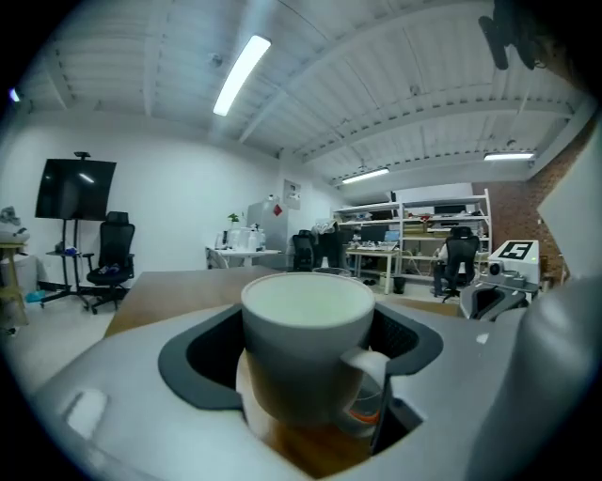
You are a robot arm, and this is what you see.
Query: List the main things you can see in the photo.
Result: Mug, gripper, table, office chairs, screen on a stand, shelves, ceiling lights
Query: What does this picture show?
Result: A fisheye view from a gripper shows a light-coloured mug between its dark jaws, with a workshop-like office behind it.
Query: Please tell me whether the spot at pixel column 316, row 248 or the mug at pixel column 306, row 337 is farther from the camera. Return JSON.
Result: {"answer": "spot at pixel column 316, row 248"}
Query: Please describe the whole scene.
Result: A pale mug sits up close between the dark jaws of a grey gripper, with a wooden table just beyond it. Behind is a white-walled room with a screen on a stand, black office chairs, desks and white shelving full of items. Long lights hang from the white ceiling, and there is a brick wall on the right.
